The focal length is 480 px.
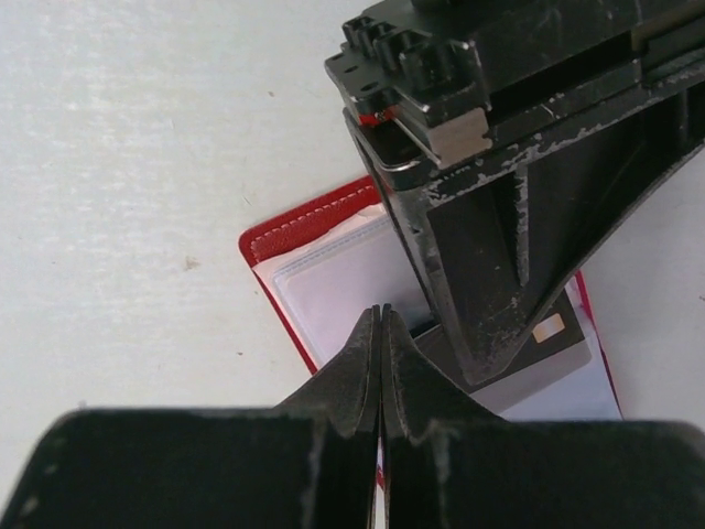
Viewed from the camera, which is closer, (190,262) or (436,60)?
(436,60)

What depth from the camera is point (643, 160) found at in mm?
104

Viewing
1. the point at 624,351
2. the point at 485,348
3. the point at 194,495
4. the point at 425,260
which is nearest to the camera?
the point at 194,495

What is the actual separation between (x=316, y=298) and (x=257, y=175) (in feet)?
0.143

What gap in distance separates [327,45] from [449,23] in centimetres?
7.3

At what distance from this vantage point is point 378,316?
0.132 metres

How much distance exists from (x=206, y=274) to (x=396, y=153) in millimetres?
95

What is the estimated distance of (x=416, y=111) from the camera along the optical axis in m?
0.075

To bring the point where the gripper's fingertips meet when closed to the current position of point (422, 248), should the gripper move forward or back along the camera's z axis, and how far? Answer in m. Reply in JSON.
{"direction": "back", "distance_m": 0.049}

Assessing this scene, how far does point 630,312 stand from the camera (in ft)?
0.591

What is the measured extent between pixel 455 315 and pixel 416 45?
0.068 meters

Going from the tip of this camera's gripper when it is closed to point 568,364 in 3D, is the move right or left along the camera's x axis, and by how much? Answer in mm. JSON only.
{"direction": "right", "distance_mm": 70}

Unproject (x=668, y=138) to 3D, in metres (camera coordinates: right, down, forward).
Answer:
(0.069, -0.027, 0.098)

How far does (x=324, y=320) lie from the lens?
161 millimetres

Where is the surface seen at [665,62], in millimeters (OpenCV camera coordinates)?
(57, -37, 82)

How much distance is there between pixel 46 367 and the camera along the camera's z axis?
0.547ft

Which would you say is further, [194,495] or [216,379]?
[216,379]

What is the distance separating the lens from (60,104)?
14.0cm

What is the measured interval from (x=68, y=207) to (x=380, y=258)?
9.7 cm

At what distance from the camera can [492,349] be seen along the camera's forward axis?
0.133m

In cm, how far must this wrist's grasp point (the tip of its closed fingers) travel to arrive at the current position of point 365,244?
2.4

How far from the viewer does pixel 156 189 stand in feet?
0.492

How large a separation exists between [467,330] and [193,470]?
102 mm

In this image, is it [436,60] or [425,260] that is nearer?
[436,60]

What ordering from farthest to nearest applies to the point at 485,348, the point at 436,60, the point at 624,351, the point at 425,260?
the point at 624,351
the point at 485,348
the point at 425,260
the point at 436,60

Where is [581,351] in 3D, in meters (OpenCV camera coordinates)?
(0.083, 0.032, 0.167)

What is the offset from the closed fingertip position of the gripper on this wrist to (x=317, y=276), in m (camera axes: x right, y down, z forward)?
(-0.020, -0.013, 0.007)
